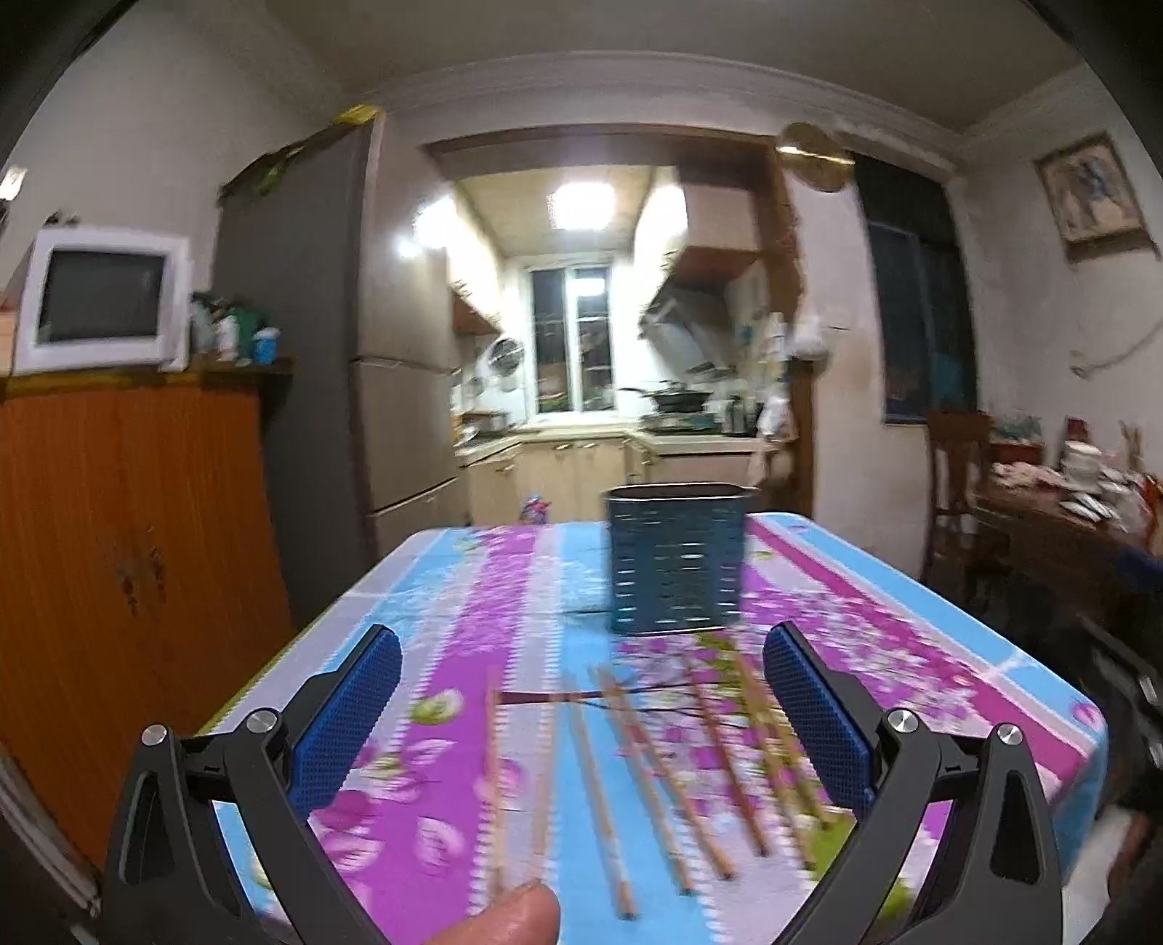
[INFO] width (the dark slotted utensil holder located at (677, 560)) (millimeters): 135
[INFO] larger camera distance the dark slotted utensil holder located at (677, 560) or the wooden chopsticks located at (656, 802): dark slotted utensil holder
